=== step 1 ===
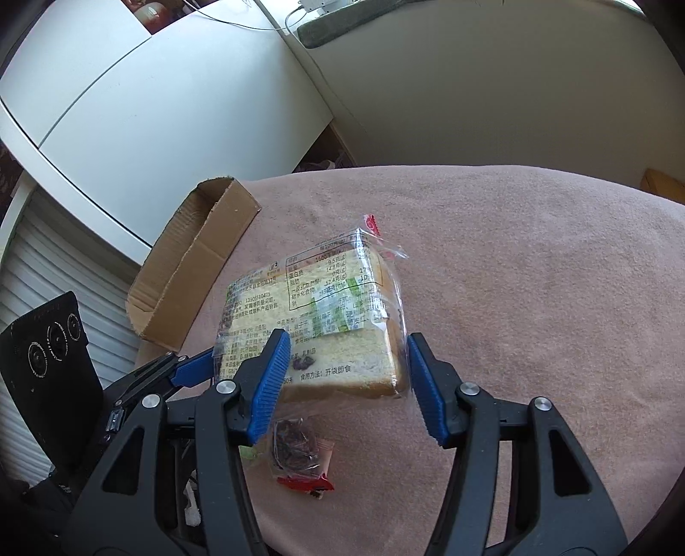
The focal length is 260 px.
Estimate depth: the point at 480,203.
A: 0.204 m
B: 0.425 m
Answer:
A
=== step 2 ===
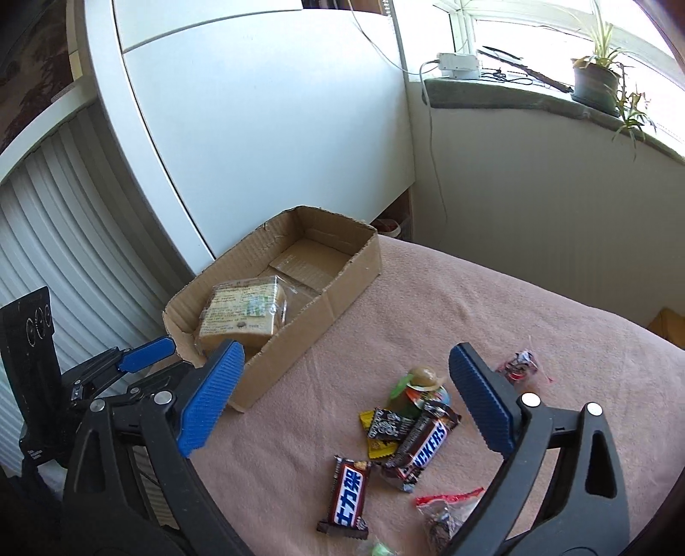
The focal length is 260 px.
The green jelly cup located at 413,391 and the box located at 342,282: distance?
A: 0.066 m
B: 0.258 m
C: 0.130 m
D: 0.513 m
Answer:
C
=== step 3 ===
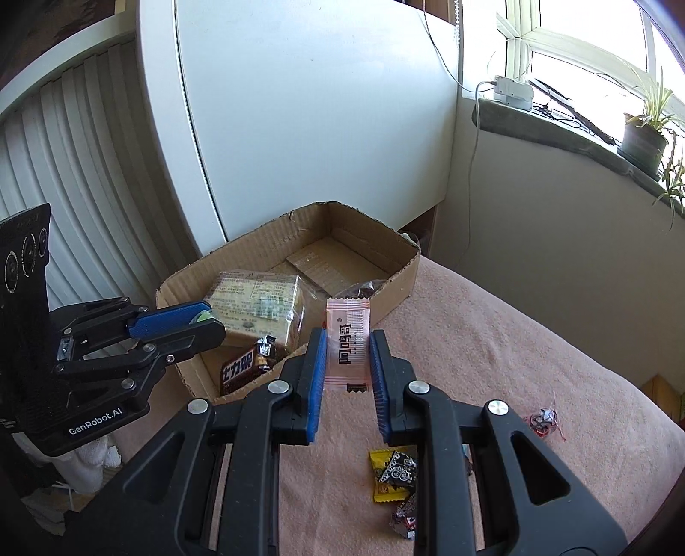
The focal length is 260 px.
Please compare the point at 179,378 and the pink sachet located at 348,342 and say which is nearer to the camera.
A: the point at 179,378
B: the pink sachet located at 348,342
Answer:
B
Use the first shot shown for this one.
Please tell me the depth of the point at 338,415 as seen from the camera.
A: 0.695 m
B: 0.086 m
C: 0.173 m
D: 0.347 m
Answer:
C
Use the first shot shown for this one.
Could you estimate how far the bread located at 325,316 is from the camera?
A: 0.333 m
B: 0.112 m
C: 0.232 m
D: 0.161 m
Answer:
B
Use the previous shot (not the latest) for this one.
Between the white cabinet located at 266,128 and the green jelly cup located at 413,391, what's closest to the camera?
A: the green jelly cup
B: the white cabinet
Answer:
A
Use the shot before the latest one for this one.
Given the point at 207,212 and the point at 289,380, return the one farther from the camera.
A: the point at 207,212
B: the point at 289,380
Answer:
A
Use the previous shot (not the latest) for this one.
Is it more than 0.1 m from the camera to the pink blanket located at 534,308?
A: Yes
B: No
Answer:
A
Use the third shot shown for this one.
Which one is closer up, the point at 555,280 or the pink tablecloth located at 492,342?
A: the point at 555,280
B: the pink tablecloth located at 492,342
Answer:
B
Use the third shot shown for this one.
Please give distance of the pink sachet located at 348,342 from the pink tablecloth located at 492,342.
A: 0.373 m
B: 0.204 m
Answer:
B
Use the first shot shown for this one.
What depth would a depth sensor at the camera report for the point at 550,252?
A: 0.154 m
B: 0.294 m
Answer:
A
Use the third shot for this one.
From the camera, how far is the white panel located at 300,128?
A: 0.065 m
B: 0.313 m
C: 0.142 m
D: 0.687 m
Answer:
B
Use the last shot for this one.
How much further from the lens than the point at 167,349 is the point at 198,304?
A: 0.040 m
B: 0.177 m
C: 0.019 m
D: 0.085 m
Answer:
A
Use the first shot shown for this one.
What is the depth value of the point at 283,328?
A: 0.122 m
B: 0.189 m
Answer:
A
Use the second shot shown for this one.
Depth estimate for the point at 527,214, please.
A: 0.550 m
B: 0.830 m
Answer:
A
